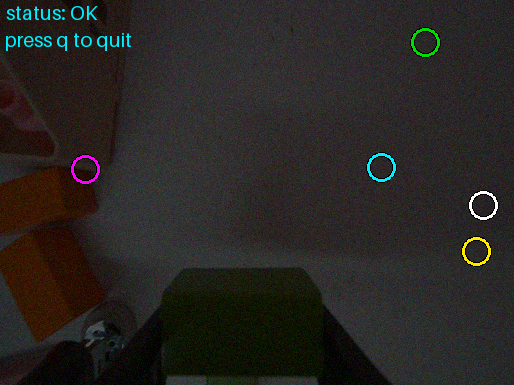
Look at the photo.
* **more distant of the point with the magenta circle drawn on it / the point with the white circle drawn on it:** the point with the white circle drawn on it
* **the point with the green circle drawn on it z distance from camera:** 17.5 cm
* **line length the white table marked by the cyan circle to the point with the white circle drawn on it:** 7.8 cm
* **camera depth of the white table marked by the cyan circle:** 16.7 cm
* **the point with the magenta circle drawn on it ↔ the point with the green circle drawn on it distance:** 26.9 cm
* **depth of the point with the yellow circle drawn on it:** 16.5 cm
